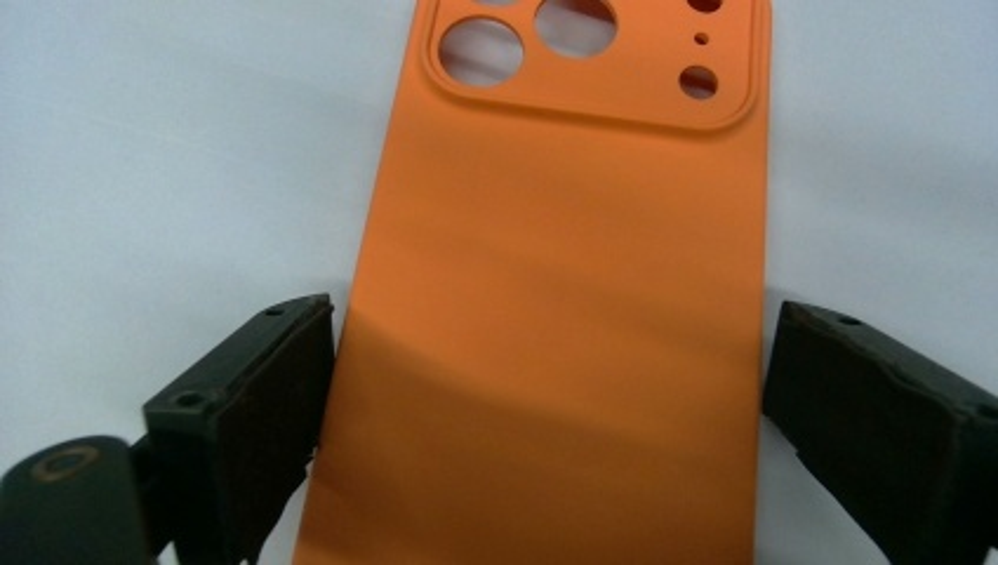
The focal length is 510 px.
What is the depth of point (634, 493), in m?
0.075
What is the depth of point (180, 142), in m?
0.115
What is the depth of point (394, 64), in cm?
11.7
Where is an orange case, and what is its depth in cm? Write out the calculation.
Position in the image: (537, 431)
Endpoints: (355, 277), (760, 286)
Size in the image = sqrt((760 - 355)^2 + (286 - 277)^2) = 405 px
Actual size ≈ 6.6 cm
Depth = focal length * actual size / size in the image = 510 * 6.6 / 405 = 8.3 cm
